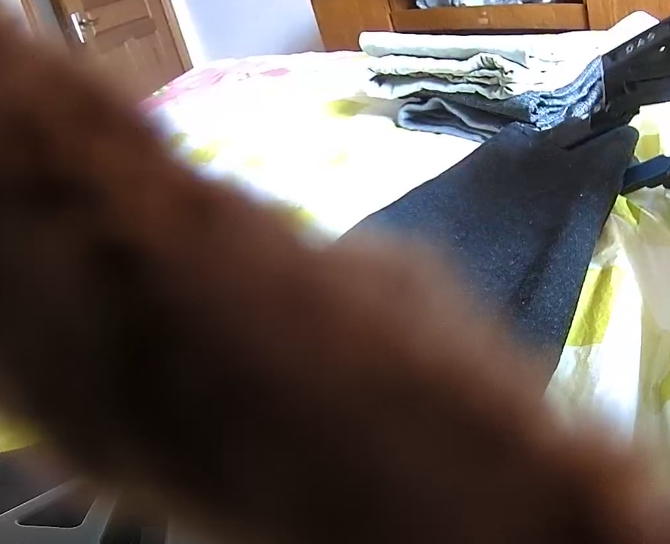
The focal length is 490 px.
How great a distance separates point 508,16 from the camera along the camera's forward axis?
115.3 cm

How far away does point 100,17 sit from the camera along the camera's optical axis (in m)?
2.269

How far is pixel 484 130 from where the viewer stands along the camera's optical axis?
0.424 m

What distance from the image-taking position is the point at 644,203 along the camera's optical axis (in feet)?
0.870

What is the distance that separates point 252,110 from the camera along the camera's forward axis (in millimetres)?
657

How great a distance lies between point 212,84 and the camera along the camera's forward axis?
103.3cm

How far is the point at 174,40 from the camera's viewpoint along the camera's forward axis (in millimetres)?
2825

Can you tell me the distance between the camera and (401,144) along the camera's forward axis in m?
0.441

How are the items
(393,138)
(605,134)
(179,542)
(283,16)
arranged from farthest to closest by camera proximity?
(283,16)
(393,138)
(605,134)
(179,542)

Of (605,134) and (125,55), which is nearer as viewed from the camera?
(605,134)

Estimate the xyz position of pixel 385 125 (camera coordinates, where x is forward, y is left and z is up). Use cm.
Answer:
(48.8, -5.1, 15.2)

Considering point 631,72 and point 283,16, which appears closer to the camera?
point 631,72

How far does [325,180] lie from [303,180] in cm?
2.2

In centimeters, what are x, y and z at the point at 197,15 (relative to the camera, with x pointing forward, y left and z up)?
(279.8, 89.4, 169.8)

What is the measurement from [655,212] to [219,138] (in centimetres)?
48.3

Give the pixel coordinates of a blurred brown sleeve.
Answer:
[221,337]

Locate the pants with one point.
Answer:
(527, 231)

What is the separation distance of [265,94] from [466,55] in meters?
0.418

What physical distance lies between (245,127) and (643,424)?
0.546 meters
